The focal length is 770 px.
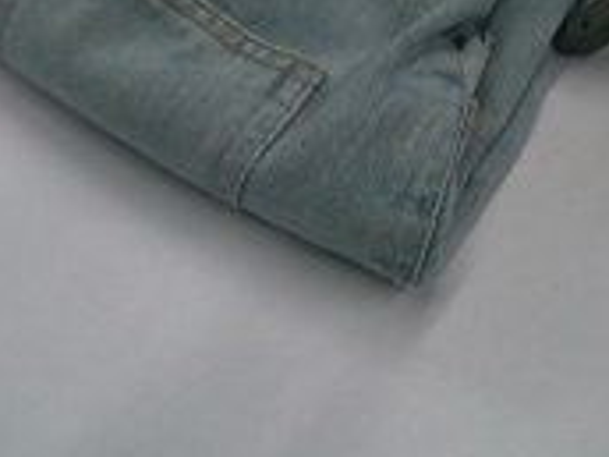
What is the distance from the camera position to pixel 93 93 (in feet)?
0.720

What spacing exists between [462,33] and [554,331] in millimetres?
91

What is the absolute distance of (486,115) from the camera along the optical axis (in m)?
0.247

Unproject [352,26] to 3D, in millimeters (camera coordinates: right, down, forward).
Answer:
(15, -63, 237)

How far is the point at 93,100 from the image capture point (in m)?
0.221

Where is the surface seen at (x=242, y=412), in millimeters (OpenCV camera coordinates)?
(-16, 47, 202)

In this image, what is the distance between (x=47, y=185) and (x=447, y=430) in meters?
0.136

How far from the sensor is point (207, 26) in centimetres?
22.0

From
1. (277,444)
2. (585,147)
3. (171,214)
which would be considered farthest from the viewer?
(585,147)

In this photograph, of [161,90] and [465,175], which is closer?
[161,90]

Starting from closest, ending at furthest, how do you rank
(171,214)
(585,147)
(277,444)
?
(277,444) → (171,214) → (585,147)

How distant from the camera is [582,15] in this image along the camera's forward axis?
0.909 feet

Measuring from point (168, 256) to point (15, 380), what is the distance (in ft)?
0.178

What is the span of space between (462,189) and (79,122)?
0.125 meters

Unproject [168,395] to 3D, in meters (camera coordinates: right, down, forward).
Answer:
(-0.036, 0.043, 0.202)

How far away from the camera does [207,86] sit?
8.39 inches

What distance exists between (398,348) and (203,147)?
77 mm

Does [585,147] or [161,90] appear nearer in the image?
[161,90]

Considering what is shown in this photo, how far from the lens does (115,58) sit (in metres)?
0.217

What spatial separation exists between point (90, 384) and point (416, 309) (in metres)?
0.092

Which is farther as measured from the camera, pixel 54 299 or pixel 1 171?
pixel 1 171

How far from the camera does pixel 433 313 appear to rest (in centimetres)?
22.4

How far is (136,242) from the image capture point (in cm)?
22.7
